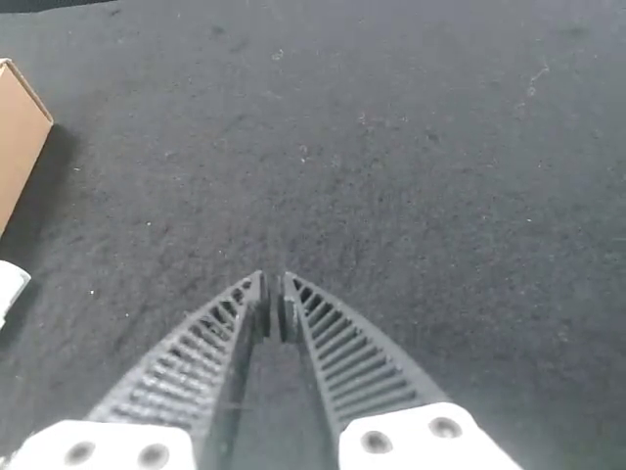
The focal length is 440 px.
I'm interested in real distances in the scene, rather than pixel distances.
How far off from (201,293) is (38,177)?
0.477 ft

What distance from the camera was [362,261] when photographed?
0.709 feet

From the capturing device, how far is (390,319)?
0.650ft

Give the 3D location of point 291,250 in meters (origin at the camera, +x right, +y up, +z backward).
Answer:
(-0.015, -0.008, -0.225)

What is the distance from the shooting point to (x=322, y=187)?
0.803 feet

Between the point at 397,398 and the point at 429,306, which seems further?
the point at 429,306

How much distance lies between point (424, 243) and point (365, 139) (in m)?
0.08

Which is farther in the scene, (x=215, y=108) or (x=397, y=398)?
(x=215, y=108)

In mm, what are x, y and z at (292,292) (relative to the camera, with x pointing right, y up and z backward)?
(-8, -16, -127)

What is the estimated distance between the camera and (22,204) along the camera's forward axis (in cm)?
26.4

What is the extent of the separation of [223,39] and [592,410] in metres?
0.32

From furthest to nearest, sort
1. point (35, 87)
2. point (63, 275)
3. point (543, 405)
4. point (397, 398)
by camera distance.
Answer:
point (35, 87), point (63, 275), point (543, 405), point (397, 398)

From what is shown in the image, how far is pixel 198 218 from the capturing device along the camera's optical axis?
0.24 m

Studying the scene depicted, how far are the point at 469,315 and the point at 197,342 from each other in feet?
0.44

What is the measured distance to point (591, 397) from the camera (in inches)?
6.78

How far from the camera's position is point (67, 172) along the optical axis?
0.900 feet

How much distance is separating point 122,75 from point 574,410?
0.34 metres

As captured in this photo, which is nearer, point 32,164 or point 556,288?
point 556,288

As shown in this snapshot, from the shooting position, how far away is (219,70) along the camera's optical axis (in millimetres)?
314

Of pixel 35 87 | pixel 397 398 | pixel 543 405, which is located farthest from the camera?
pixel 35 87

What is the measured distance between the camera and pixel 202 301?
0.21 m

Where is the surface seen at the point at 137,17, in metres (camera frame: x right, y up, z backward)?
(-0.152, 0.181, -0.368)

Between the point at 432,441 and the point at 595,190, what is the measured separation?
197 millimetres
